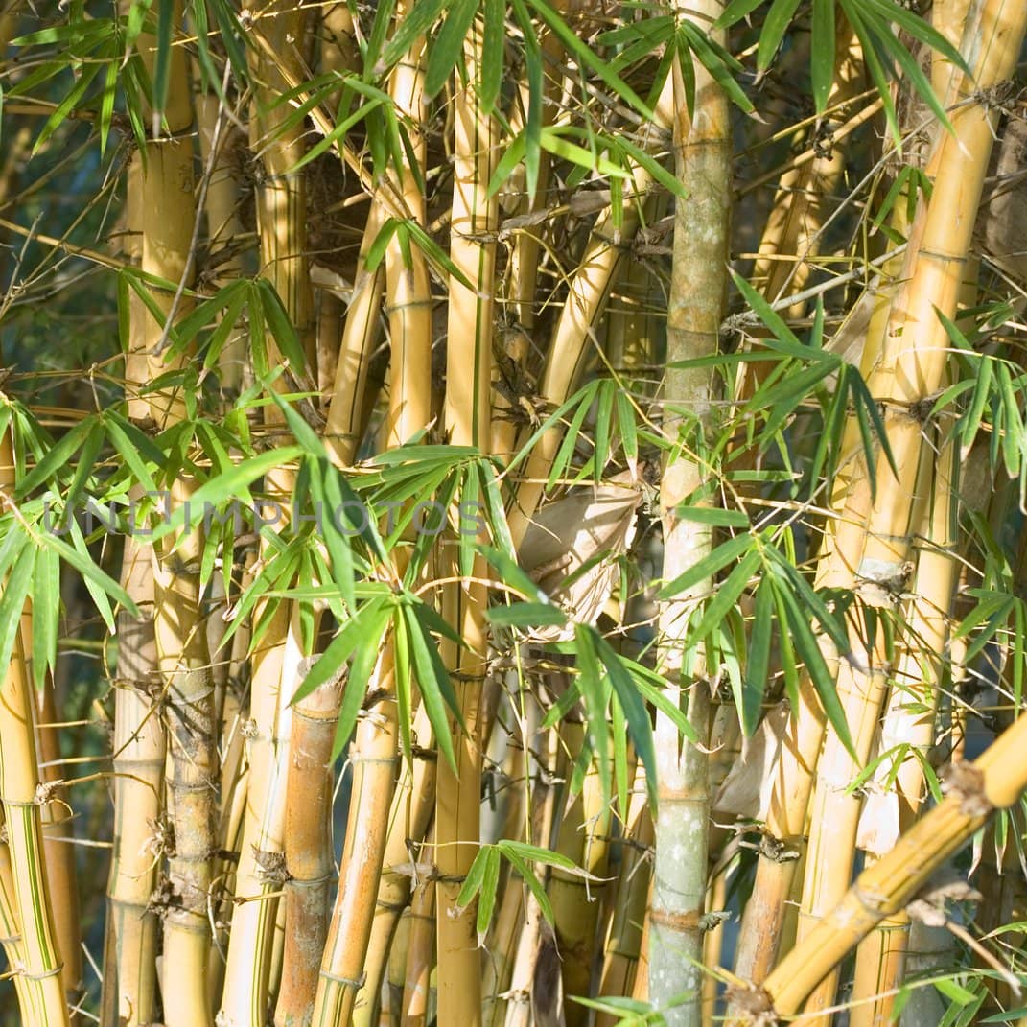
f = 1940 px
Taking depth into account, the tall bamboo cane @ <464, 595> and the green bamboo leaf @ <810, 661> are 0.69 metres apart.
The spot at pixel <696, 393> and the spot at pixel <685, 770> sit about 0.57 metres from each other.
The real-world distance between the spot at pixel <713, 188> and the spot at pixel <164, 569> is approximately 1.09 metres.
Measured from the camera, the tall bamboo cane @ <464, 595> is 3.14 metres away.
The spot at pixel <685, 770> has a depth from the camera of 2.93 metres.
The camera depth at the spot at pixel <696, 393> is 2.92 metres.
